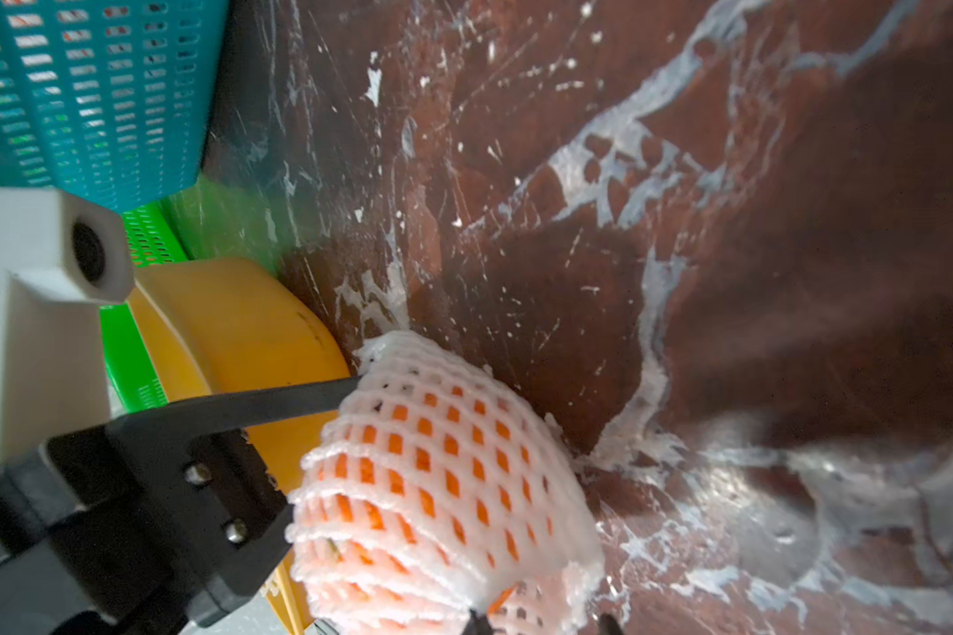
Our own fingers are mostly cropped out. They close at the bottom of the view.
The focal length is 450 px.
Query: How far off is the teal basket at pixel (62, 66) from the hand's fingertips (centimeters)? Round it. Return JSON.
Result: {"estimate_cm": 27}
